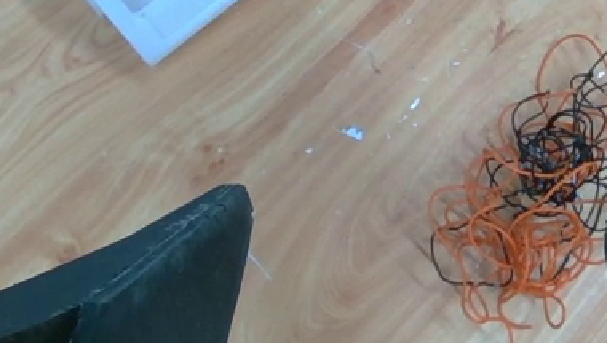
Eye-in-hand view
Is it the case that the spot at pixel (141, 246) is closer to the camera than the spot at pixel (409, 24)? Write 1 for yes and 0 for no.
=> 1
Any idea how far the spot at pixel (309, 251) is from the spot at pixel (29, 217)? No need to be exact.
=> 15 cm
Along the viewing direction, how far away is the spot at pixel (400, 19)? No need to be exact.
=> 43 cm
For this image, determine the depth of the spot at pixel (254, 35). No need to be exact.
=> 43 cm
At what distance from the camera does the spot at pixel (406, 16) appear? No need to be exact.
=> 43 cm
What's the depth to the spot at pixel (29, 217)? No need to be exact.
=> 41 cm
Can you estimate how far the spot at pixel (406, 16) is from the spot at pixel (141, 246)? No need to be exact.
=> 35 cm
